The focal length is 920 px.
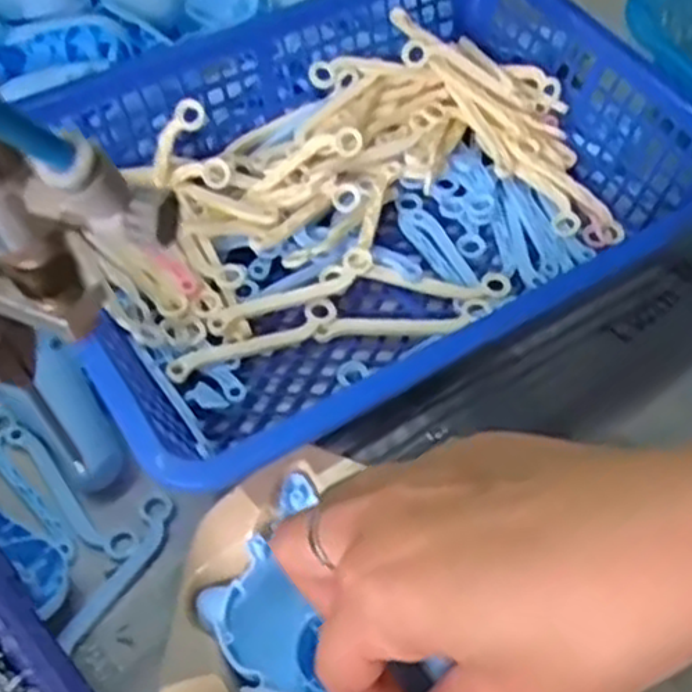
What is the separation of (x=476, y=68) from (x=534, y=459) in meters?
0.299

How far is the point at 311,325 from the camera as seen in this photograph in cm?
40.7

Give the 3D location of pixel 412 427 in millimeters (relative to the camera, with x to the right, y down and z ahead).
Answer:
(29, 35, 391)

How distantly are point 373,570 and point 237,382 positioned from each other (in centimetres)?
18.4

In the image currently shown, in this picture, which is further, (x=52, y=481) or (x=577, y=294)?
(x=577, y=294)

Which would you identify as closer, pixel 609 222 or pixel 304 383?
pixel 304 383

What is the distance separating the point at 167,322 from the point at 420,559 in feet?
0.712

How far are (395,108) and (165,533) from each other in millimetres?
243

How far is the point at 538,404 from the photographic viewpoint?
15.52 inches

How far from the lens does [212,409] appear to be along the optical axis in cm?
38.2

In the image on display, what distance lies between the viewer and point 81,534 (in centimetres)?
35.6

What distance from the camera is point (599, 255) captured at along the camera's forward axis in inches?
17.23

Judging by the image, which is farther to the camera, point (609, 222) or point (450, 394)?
point (609, 222)

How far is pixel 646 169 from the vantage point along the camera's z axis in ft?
1.448

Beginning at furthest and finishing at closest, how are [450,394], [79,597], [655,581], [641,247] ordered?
[641,247] > [450,394] > [79,597] > [655,581]

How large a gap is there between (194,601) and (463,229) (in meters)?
0.227

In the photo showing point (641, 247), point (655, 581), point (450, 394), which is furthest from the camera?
point (641, 247)

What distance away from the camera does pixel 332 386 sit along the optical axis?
397 millimetres

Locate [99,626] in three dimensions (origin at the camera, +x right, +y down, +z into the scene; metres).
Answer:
(-0.091, 0.104, 0.335)

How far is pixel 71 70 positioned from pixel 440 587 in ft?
1.162

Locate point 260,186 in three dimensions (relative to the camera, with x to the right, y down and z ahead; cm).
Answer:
(-4.1, -7.5, 44.0)

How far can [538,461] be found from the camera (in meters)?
0.225

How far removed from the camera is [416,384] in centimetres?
39.9
